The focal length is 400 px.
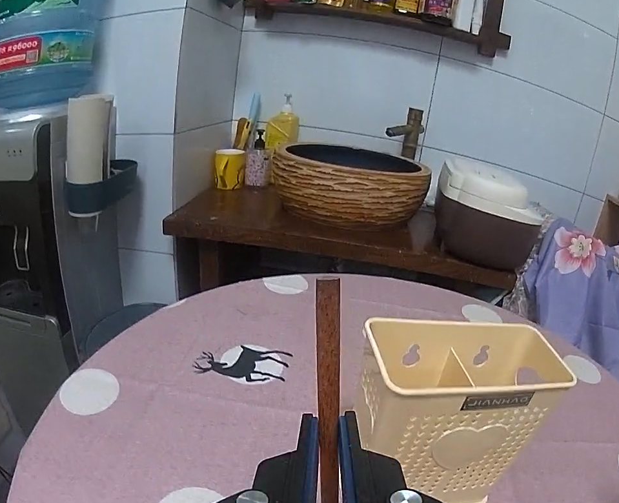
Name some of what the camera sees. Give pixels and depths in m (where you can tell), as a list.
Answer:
- cream perforated utensil holder [464, 407]: 0.205 m
- brown wooden chopstick [328, 356]
- dark wooden counter [301, 226]: 0.864 m
- water dispenser [25, 200]
- pink dotted table [173, 426]: 0.333 m

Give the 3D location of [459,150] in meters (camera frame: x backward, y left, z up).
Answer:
(-1.153, -0.458, 0.331)

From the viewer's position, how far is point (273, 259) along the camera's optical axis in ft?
3.331

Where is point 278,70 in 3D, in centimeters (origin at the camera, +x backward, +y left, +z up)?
(-113.2, 9.8, 56.2)

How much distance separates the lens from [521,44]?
0.986 meters

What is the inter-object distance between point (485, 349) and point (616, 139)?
4.203ft

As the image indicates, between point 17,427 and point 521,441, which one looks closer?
point 521,441

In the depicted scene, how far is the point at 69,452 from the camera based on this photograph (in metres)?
0.280

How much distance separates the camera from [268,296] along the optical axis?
575mm

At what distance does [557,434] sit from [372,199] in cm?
57.9

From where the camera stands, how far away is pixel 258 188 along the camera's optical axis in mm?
1117

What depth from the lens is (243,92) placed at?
1.167 metres

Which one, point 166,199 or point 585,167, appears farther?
point 585,167

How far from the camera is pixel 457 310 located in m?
0.596

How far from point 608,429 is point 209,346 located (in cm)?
52.5

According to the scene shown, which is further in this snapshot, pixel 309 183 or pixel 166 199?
pixel 166 199

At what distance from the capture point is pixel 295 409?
14.76 inches

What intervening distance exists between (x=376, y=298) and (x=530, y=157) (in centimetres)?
88.8
